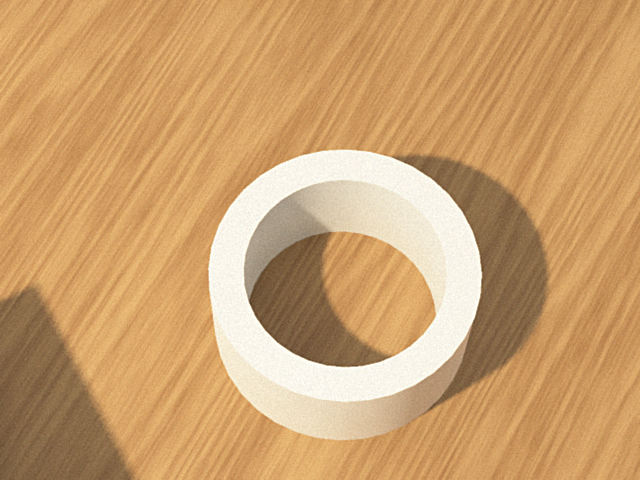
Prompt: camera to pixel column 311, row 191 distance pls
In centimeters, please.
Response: 60.7 cm

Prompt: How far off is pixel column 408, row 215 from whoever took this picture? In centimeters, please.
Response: 61.0 cm

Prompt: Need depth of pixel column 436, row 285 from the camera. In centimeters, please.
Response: 62.1 cm

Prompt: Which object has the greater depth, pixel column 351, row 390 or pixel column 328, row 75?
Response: pixel column 328, row 75

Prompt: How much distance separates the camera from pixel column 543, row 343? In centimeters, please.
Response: 62.8 cm

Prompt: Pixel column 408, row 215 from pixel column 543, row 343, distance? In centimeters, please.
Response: 7.7 cm

